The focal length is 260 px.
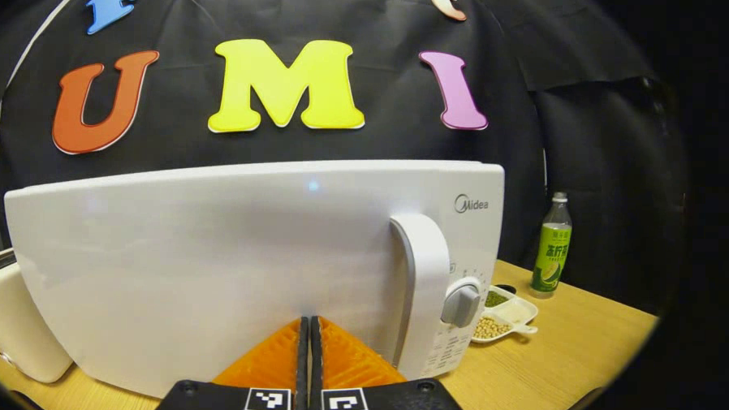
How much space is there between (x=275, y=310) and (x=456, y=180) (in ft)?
0.469

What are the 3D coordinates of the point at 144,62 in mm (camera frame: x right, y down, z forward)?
(-479, -394, 347)

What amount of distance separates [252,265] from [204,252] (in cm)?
2.8

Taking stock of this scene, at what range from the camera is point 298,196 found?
12.9 centimetres

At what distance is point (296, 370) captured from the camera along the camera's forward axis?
0.270ft

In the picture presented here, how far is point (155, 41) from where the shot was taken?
0.348 metres

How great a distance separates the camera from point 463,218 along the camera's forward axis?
0.167 meters

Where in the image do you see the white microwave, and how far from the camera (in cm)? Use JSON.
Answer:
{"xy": [218, 263], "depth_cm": 11.8}

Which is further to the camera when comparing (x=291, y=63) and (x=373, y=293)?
(x=291, y=63)

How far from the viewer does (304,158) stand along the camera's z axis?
51.5 centimetres

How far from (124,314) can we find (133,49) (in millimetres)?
687

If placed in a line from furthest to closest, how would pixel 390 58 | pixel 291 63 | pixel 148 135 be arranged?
pixel 390 58 → pixel 291 63 → pixel 148 135

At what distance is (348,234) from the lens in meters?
0.141

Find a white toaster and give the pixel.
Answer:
(7,316)

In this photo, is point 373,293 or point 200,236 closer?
point 200,236

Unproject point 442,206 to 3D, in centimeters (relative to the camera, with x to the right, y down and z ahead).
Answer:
(4.9, 0.1, 15.9)

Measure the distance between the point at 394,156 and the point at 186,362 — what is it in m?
0.551

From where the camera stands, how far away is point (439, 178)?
156mm

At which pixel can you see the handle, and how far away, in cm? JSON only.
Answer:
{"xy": [425, 287], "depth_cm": 12.9}

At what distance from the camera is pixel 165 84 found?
38.4cm
